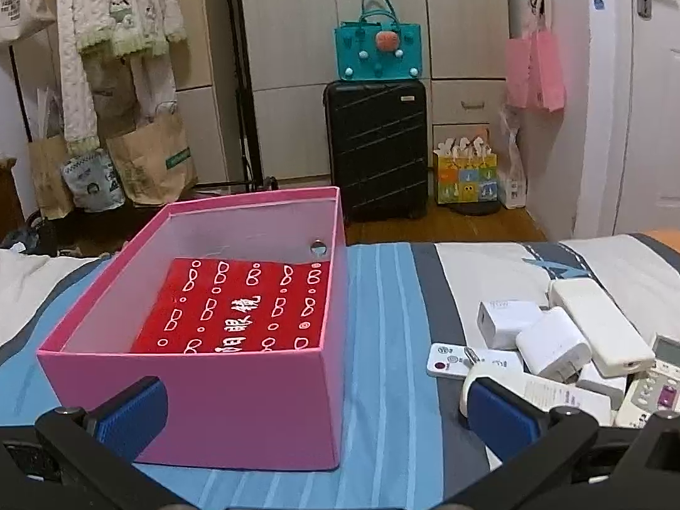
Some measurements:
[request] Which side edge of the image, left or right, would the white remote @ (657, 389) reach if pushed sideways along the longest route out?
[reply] left
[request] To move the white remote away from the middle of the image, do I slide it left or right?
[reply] right
